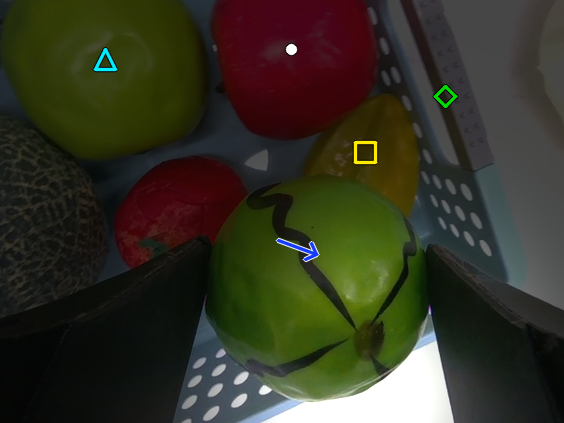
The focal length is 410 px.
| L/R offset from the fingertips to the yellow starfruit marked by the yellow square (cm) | right by 2.1 |
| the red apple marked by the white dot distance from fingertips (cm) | 7.7 |
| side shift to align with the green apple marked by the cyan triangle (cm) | left by 7.9 |
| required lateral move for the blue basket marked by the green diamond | right |
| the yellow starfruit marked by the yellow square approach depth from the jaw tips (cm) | 5.9 |
